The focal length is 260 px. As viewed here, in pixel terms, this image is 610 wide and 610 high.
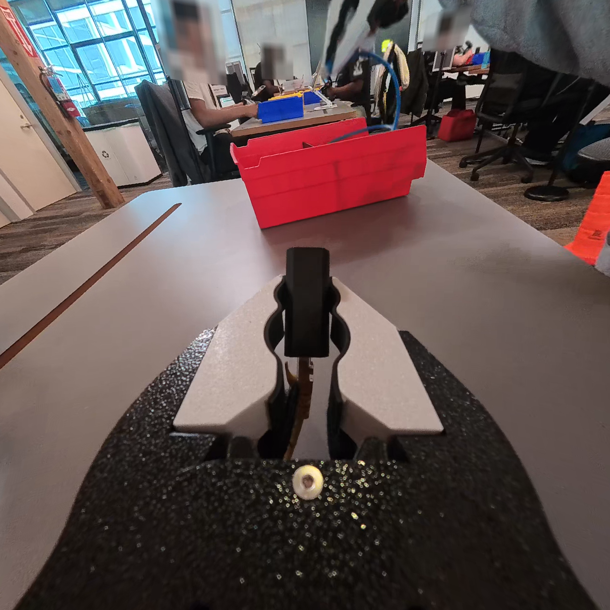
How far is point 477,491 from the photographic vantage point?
0.171ft

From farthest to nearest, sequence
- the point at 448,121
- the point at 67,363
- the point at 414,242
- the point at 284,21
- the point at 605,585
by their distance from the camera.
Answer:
1. the point at 284,21
2. the point at 448,121
3. the point at 414,242
4. the point at 67,363
5. the point at 605,585

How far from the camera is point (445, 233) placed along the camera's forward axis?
33.4 cm

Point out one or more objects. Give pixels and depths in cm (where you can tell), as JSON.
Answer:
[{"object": "table", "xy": [132, 347], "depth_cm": 25.0}, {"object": "blue cord", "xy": [398, 101]}, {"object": "bin", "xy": [329, 185], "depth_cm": 39.6}, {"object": "black box-shaped switch", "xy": [306, 303], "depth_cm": 11.7}]

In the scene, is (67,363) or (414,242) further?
(414,242)

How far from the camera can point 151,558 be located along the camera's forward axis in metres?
0.041

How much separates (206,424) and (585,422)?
0.210m

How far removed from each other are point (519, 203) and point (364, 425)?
2432 mm

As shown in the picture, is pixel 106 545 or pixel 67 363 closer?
pixel 106 545

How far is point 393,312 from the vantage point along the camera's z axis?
0.238 meters

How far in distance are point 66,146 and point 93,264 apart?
11.581 feet

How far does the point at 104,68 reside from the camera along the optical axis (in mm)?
4130

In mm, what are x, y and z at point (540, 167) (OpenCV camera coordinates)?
(2103, -1225, 2282)

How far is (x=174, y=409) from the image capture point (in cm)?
6.7

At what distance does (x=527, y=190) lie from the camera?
1.891m

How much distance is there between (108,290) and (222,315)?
191mm

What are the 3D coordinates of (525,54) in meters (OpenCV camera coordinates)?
(0.260, -0.295, 0.302)

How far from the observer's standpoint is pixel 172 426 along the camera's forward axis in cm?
6.3
